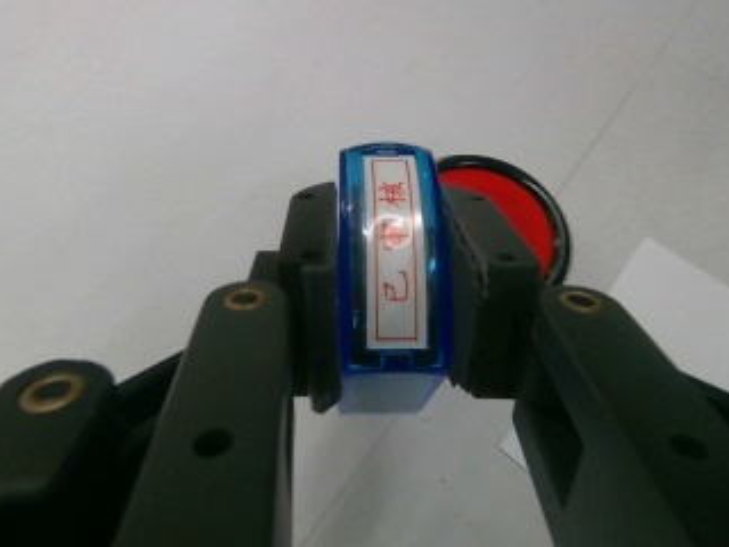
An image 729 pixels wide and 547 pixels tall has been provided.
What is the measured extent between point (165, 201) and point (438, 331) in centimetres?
13.7

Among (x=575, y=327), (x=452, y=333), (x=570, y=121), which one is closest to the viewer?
(x=575, y=327)

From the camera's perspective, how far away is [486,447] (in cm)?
16.1

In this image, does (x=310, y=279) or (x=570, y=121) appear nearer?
(x=310, y=279)

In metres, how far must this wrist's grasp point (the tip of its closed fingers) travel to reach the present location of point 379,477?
0.084

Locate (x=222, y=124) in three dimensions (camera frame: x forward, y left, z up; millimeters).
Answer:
(209, 61, 64)

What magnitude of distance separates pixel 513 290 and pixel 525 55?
186 millimetres

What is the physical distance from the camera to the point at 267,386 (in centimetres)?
6.2

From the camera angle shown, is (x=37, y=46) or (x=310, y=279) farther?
(x=37, y=46)

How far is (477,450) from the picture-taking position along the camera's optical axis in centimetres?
16.1

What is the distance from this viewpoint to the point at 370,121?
0.696ft

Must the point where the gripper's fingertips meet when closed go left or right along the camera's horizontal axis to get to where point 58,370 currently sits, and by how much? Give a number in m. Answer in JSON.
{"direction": "left", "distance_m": 0.042}

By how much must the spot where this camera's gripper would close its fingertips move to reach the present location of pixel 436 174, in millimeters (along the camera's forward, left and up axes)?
(5, -14, 18)

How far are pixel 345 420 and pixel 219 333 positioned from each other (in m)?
0.101

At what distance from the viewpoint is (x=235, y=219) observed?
191 mm

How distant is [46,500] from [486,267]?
69 millimetres

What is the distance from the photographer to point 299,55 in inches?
8.90

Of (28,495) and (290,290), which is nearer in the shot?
(28,495)

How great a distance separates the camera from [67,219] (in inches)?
7.38

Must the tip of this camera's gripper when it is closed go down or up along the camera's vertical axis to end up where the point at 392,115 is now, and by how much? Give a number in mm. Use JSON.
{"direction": "up", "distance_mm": 64}

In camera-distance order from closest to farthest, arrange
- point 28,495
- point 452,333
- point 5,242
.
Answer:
point 28,495 → point 452,333 → point 5,242

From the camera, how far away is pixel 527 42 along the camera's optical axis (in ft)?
0.772

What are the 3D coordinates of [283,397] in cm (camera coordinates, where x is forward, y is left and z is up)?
(6.1, 1.0, -1.5)

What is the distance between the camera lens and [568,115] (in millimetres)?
219

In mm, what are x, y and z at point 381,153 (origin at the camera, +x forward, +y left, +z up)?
(115, -4, 28)

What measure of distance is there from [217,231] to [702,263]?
0.187 metres

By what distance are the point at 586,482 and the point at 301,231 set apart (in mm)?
63
